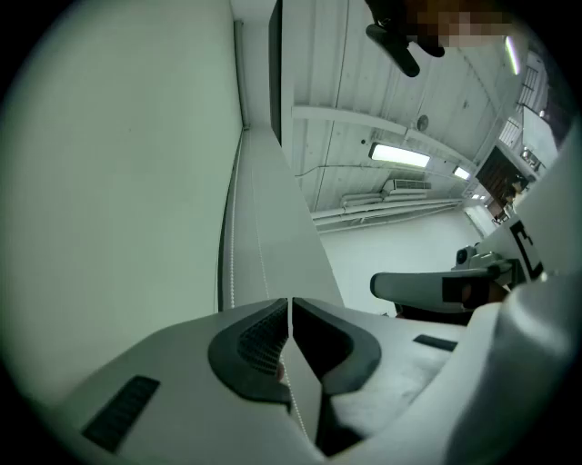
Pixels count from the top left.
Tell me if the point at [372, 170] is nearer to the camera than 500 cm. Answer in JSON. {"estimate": true}
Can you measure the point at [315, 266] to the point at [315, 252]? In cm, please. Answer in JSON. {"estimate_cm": 3.2}
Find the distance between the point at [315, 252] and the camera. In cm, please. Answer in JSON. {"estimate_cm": 29.4}
